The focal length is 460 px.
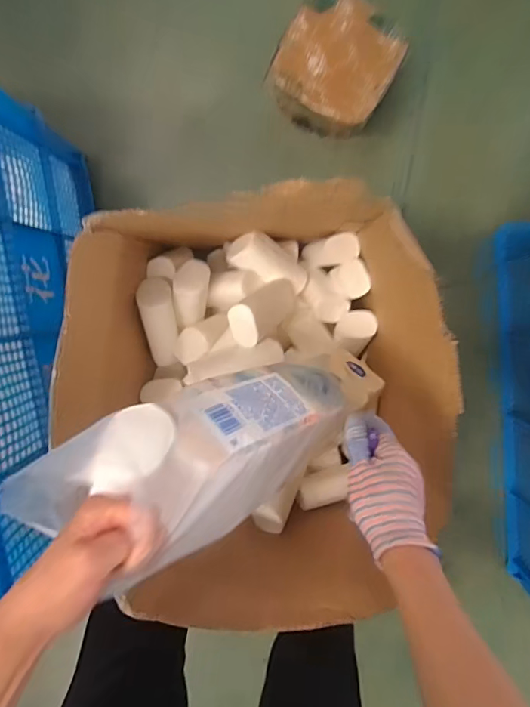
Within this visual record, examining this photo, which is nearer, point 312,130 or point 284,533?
point 284,533

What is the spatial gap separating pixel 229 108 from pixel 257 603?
897 mm

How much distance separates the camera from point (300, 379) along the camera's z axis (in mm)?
565

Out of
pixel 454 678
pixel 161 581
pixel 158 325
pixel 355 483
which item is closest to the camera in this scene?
pixel 454 678

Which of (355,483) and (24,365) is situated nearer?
(355,483)

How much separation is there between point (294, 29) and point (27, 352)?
0.676 meters

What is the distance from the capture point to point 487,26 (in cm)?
84.3

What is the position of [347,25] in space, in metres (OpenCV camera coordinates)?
(0.141, -0.559, 0.754)

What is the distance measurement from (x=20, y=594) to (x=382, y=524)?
270 millimetres

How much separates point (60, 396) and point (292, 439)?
0.263m

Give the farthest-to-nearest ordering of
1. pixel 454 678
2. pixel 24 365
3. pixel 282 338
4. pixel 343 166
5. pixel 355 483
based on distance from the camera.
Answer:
pixel 343 166 > pixel 282 338 > pixel 24 365 > pixel 355 483 > pixel 454 678

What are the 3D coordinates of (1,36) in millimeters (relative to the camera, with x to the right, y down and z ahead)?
(-509, -613, 887)

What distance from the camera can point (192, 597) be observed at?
1.860 feet

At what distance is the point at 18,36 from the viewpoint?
2.924 ft

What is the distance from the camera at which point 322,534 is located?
2.310ft

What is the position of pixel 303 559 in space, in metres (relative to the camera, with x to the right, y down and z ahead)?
(0.053, 0.278, 0.647)

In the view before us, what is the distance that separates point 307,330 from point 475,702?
0.590 metres

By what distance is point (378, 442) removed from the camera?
445 mm

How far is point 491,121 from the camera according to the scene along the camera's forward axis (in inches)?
35.45

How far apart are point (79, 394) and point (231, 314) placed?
9.33 inches

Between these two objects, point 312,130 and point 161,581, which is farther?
point 312,130

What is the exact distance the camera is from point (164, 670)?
57.7 cm

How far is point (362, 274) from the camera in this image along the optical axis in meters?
0.775
